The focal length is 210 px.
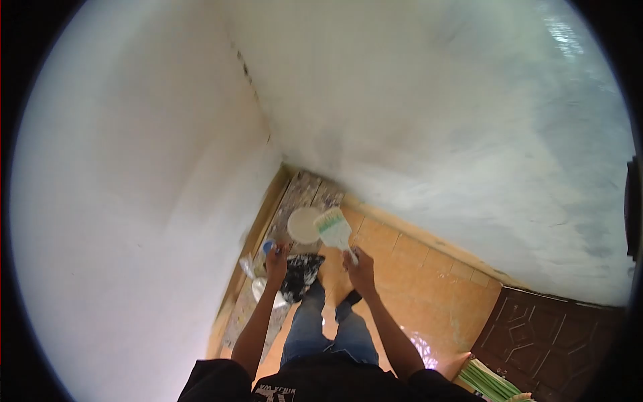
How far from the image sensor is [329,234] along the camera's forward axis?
1.582 ft

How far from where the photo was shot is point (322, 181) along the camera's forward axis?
962 mm

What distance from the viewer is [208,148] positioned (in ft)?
1.300

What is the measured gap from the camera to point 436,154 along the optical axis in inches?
14.85

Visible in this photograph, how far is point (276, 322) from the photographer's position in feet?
2.966

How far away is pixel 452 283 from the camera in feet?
4.635

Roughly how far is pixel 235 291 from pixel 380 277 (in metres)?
1.015

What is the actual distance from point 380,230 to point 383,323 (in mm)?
1052

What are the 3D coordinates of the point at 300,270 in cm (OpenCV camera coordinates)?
(-11.5, 27.2, 87.6)

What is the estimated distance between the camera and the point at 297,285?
2.896 feet

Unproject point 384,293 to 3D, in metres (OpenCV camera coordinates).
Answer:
(0.437, 0.636, 1.407)

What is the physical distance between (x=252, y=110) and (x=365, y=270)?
0.499 m

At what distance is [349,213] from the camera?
146.2 centimetres

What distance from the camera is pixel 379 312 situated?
1.476 ft

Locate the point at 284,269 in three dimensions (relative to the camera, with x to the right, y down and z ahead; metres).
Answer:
(-0.124, 0.178, 0.578)
